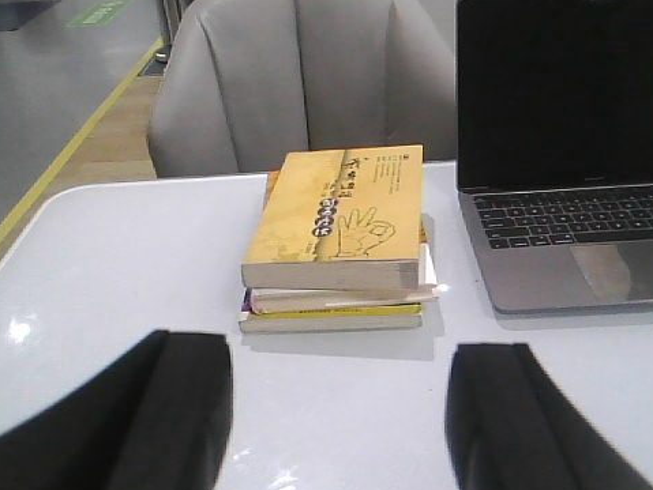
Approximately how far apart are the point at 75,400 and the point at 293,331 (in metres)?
0.482

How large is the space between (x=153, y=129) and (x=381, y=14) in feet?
1.263

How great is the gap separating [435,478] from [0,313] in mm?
425

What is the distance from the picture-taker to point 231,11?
1015mm

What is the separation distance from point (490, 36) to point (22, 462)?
2.171 ft

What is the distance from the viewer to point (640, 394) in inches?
18.89

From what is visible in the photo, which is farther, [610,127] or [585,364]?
[610,127]

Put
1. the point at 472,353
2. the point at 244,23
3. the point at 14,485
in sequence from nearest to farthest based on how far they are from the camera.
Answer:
the point at 14,485, the point at 472,353, the point at 244,23

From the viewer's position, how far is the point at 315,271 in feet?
1.787

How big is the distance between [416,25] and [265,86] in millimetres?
251

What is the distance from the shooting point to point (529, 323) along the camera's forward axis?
553mm

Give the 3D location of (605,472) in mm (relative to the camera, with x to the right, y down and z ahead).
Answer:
(32, 26, 77)

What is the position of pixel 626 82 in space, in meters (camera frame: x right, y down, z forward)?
(0.308, -0.167, 0.679)

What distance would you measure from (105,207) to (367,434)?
45.8cm

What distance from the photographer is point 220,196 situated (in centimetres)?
78.3

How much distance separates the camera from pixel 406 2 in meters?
1.024

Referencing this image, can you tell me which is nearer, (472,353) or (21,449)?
(21,449)

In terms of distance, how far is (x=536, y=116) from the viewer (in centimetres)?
69.4

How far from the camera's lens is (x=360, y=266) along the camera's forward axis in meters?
0.535

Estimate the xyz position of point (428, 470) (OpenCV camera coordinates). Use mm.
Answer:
(67, 147, 441)

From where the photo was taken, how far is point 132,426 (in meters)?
0.093

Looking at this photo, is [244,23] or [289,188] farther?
[244,23]

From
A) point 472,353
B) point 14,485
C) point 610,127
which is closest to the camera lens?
point 14,485
